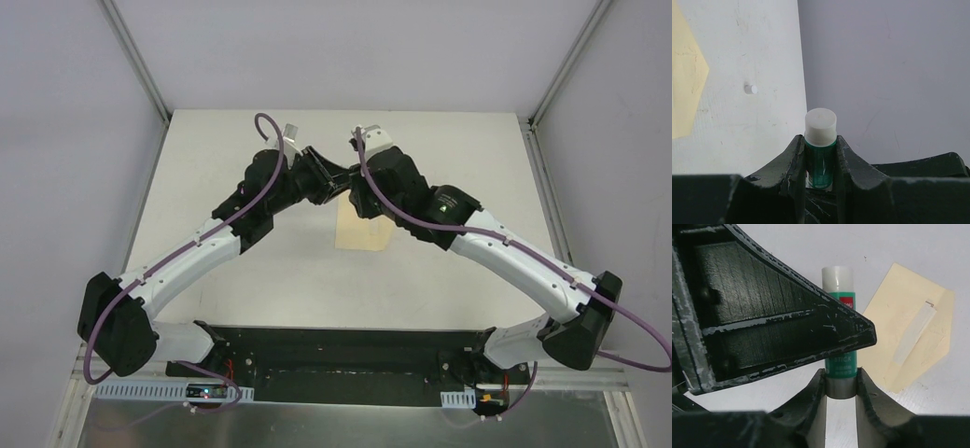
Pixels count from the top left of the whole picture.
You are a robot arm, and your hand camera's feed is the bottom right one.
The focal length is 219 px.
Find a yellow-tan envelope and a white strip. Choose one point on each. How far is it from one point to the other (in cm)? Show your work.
Yellow-tan envelope: at (902, 325), depth: about 40.8 cm
White strip: at (915, 333), depth: about 40.4 cm
Gap across the image: about 2.7 cm
Depth gap = 40.8 - 40.4 = 0.4 cm
Distance = sqrt(gap across the image^2 + depth gap^2) = sqrt(2.7^2 + 0.4^2) = 2.7 cm
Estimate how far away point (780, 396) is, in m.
0.413
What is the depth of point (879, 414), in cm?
7.4
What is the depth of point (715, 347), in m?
0.091
